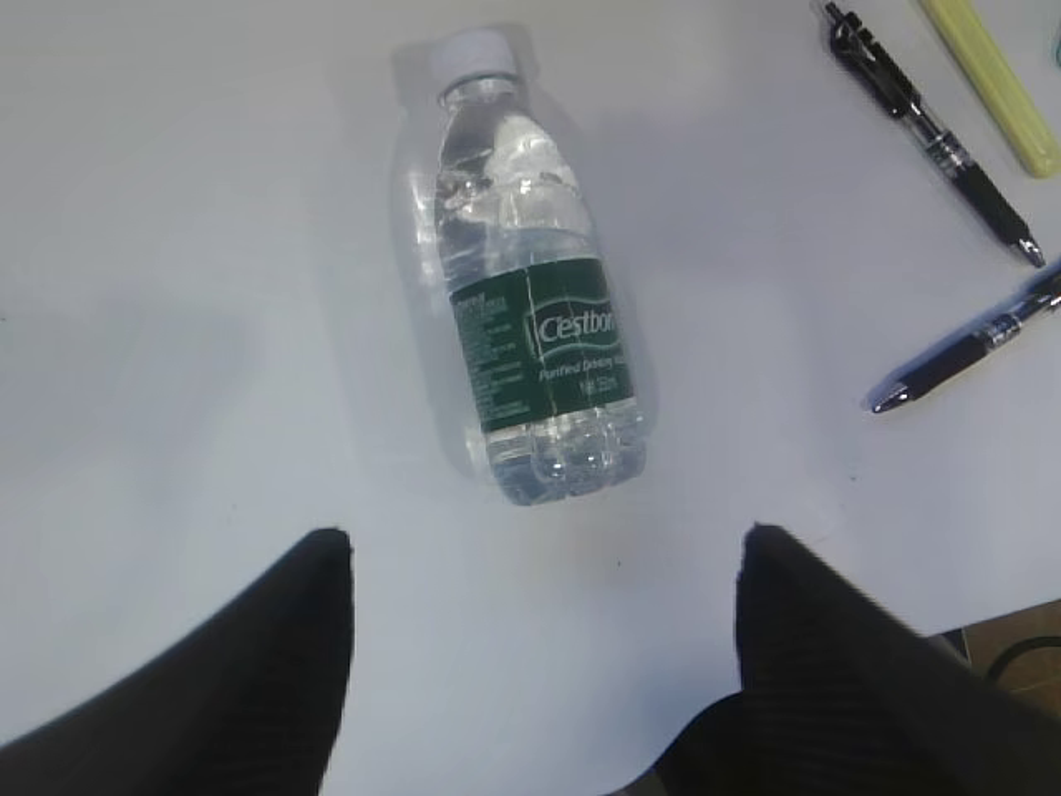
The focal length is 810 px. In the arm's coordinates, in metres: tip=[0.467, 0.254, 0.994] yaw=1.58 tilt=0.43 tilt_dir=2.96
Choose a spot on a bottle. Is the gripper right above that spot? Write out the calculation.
Bottle: at (561, 422)
Going straight down, the gripper lands at: (496, 483)
Error right in the image ~ 0.021 m
Error up in the image ~ 0.023 m
Image right, in the arm's axes = (cos(yaw), sin(yaw)) = (cos(1.58), sin(1.58)) = (-0.009, 1.000)
Image up, in the arm's axes = (-sin(yaw), cos(yaw)) = (-1.000, -0.009)
Move = error right * image right + error up * image up = 0.021 * (-0.009, 1.000) + 0.023 * (-1.000, -0.009) = (-0.023, 0.021) m
Goal = tip + move = (0.467, 0.254) + (-0.023, 0.021) = (0.444, 0.275) m
Distance to move = sqrt((-0.023)**2 + 0.021**2) = 0.031 m
Lined up (within 0.02 m)? 0.031 >= 0.02, so no
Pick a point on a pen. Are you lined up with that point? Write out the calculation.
Pen: at (852, 42)
Going straight down, the gripper lands at: (496, 483)
Error right in the image ~ 0.151 m
Error up in the image ~ 0.186 m
Image right, in the arm's axes = (cos(yaw), sin(yaw)) = (cos(1.58), sin(1.58)) = (-0.009, 1.000)
Image up, in the arm's axes = (-sin(yaw), cos(yaw)) = (-1.000, -0.009)
Move = error right * image right + error up * image up = 0.151 * (-0.009, 1.000) + 0.186 * (-1.000, -0.009) = (-0.187, 0.149) m
Goal = tip + move = (0.467, 0.254) + (-0.187, 0.149) = (0.280, 0.403) m
Distance to move = sqrt((-0.187)**2 + 0.149**2) = 0.239 m
Lined up (within 0.02 m)? 0.239 >= 0.02, so no
